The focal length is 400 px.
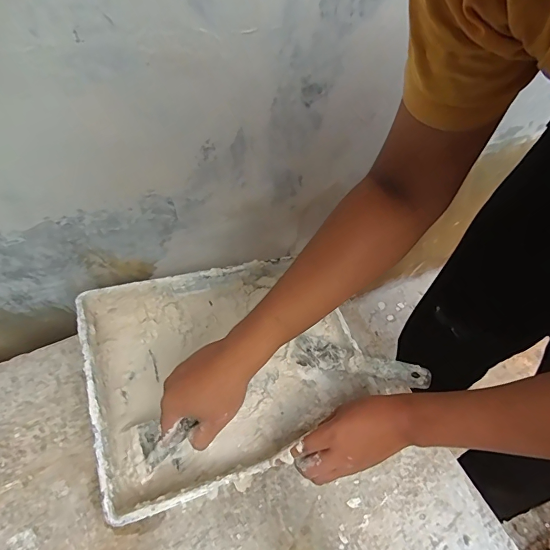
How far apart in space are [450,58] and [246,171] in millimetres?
378

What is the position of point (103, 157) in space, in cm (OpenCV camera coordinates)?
(-21.2, -14.5, 49.7)

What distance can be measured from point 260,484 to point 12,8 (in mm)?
564

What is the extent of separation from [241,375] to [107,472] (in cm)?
18.8

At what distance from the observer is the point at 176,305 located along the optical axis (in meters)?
0.594

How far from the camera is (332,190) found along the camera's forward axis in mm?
761

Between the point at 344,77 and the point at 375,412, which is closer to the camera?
the point at 375,412

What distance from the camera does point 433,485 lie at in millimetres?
531

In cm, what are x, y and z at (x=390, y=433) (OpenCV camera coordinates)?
(12.6, 17.3, 43.8)

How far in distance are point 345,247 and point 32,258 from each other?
0.450m

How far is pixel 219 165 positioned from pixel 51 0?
27.6 cm

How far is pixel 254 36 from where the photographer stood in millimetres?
472

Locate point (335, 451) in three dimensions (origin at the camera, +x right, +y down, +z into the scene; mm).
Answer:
(65, 190, 433)

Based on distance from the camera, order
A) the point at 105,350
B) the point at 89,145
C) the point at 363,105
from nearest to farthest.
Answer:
the point at 89,145 → the point at 105,350 → the point at 363,105

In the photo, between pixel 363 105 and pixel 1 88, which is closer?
pixel 1 88

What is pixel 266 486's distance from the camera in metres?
0.509

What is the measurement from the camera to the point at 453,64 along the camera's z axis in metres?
0.293

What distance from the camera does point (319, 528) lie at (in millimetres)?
490

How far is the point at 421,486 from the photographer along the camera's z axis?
0.529 m

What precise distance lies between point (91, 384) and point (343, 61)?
53.7 cm

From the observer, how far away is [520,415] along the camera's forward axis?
36.1 centimetres

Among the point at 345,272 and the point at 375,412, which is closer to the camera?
the point at 345,272

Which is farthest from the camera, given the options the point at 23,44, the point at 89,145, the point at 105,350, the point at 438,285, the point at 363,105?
the point at 438,285
